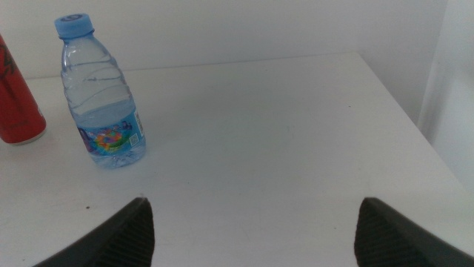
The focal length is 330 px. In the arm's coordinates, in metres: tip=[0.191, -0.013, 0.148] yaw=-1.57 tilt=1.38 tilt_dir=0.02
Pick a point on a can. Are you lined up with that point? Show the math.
Can: pixel (18, 104)
Going straight down, the gripper lands: below the picture
Error right in the picture ~ -0.288 m
Error up in the picture ~ 0.289 m
Picture right, in the arm's axes = (cos(yaw), sin(yaw)) = (cos(-1.57), sin(-1.57)) = (0.001, -1.000)
Picture up, in the arm's axes = (-sin(yaw), cos(yaw)) = (1.000, 0.001)
Move = error right * picture right + error up * picture up = -0.288 * (0.001, -1.000) + 0.289 * (1.000, 0.001) = (0.289, 0.288) m
New position = tip + move = (0.191, -0.013) + (0.289, 0.288) = (0.480, 0.275) m
Length of the move = sqrt(0.289**2 + 0.288**2) = 0.408 m
Lined up (within 0.02 m)? 0.408 >= 0.02, so no
